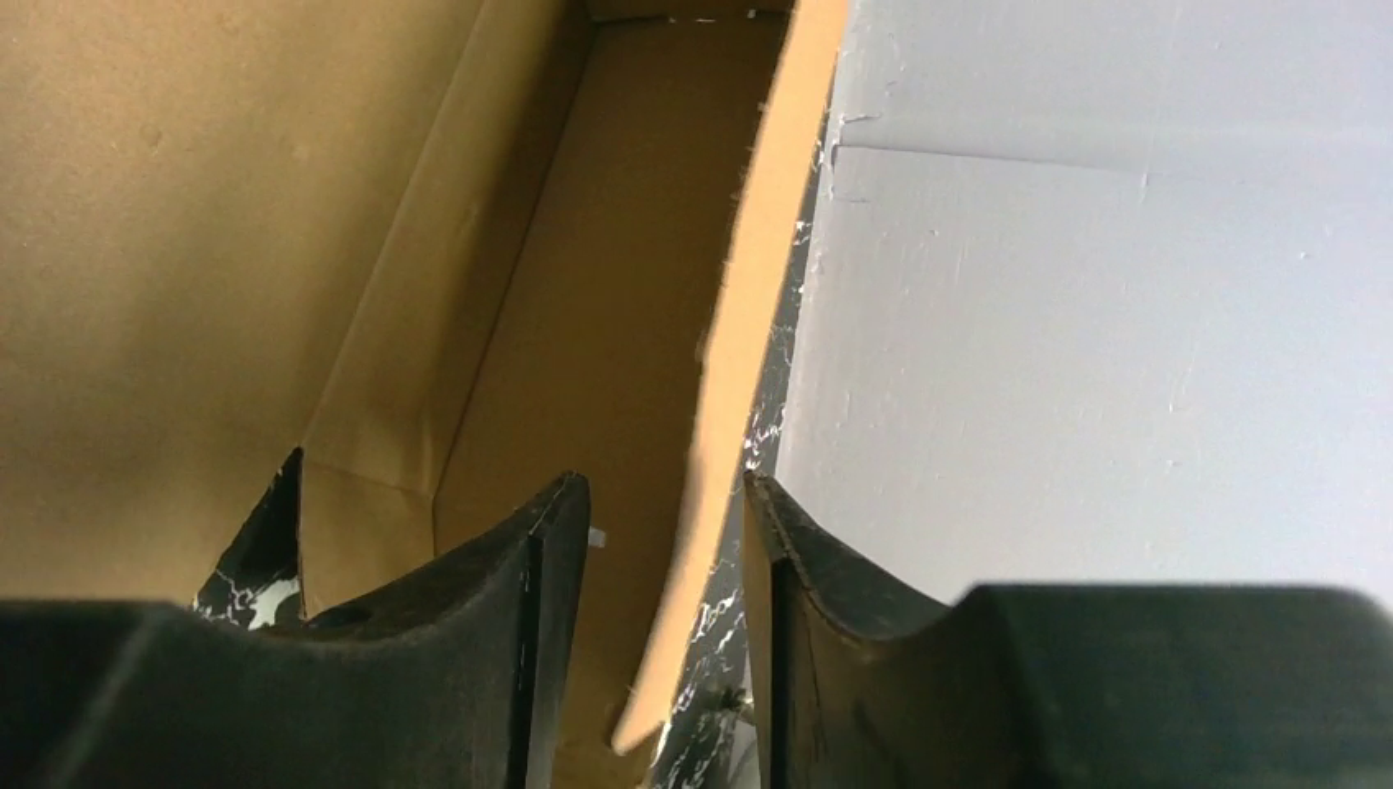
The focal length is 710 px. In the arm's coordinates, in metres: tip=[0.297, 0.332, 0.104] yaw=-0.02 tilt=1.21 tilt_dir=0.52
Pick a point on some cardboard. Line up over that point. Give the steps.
Cardboard: pixel (370, 253)
Where the gripper would land: (344, 422)
Error right in the image ~ 0.016 m
Error up in the image ~ 0.041 m
Image right, in the arm's axes = (cos(yaw), sin(yaw)) = (cos(-0.02), sin(-0.02)) = (1.000, -0.020)
Image up, in the arm's axes = (-sin(yaw), cos(yaw)) = (0.020, 1.000)
Move = error right * image right + error up * image up = 0.016 * (1.000, -0.020) + 0.041 * (0.020, 1.000) = (0.017, 0.041) m
New position = tip + move = (0.297, 0.332) + (0.017, 0.041) = (0.314, 0.373) m
Length of the move = sqrt(0.017**2 + 0.041**2) = 0.044 m
Lined up before the move (within 0.02 m)? 0.044 >= 0.02, so no
